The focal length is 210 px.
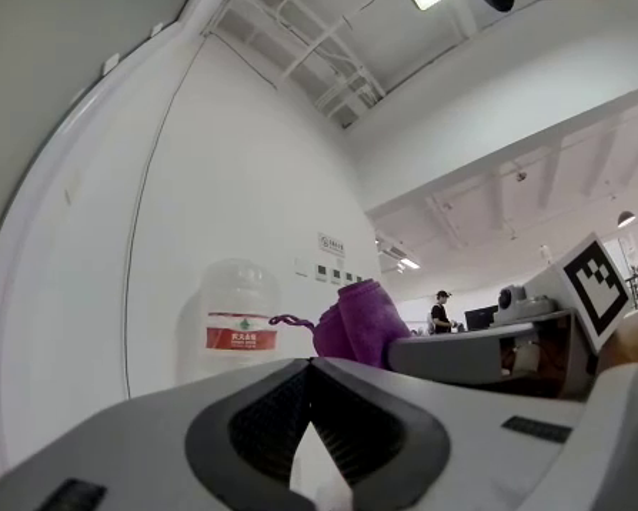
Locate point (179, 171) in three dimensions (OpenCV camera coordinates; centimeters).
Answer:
(-58.0, -34.8, 76.1)

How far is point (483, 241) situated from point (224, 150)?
271.95 inches

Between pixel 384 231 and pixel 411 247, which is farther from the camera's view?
pixel 411 247

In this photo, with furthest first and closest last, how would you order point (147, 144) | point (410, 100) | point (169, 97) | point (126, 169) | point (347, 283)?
1. point (410, 100)
2. point (347, 283)
3. point (169, 97)
4. point (147, 144)
5. point (126, 169)

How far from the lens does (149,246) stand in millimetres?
616

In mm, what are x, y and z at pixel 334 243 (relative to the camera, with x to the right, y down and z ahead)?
(107, -82, 1460)

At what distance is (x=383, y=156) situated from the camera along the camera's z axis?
1.973 meters

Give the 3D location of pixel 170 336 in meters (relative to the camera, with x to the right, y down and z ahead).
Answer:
(-0.481, 0.268, 0.594)

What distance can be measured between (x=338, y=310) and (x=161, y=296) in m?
0.702

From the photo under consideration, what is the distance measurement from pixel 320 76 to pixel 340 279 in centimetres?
194.0

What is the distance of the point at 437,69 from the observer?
1.650 meters

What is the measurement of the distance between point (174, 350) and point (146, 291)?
21.3 centimetres

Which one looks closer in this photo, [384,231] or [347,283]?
[347,283]

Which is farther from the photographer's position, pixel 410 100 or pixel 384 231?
pixel 384 231

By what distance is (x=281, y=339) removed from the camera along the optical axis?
91.9 cm

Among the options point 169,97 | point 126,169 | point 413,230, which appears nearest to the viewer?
point 126,169

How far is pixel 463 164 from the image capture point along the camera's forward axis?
1446mm

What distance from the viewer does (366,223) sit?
1.929 meters

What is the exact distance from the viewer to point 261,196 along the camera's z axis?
1.085 meters

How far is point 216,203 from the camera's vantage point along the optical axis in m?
0.865

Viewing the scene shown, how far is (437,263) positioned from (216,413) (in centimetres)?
728.7

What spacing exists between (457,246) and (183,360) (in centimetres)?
680.3

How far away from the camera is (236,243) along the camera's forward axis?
89.2cm
